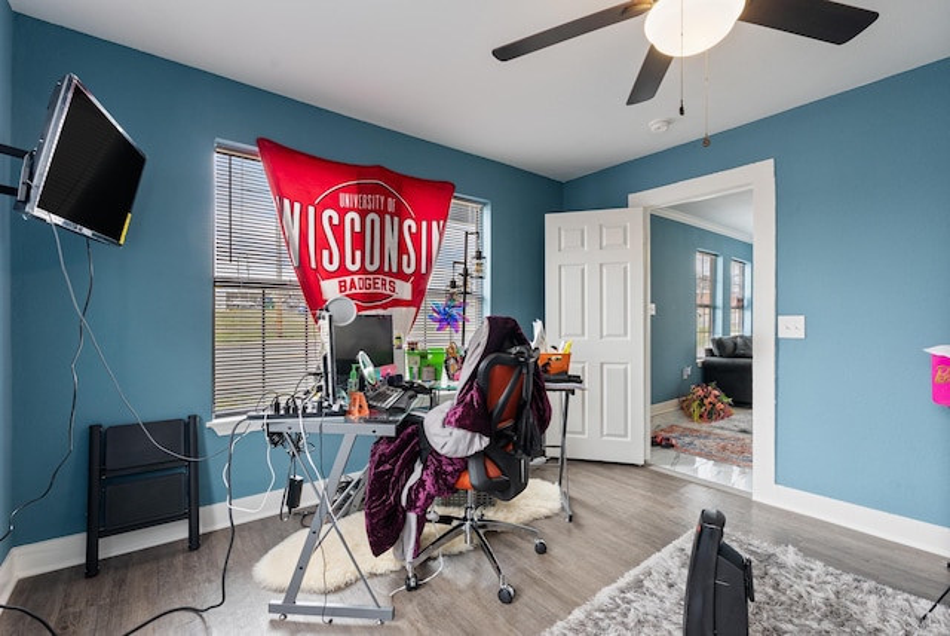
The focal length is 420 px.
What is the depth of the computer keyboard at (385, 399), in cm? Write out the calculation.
Edge pixels: (366, 393), (404, 393)
Actual size: about 18.3 cm
Apparent size = 404 - 366 = 38 px
Distance from the camera = focal length * actual size / apparent size = 420 * 18.3 / 38 = 202.3 cm
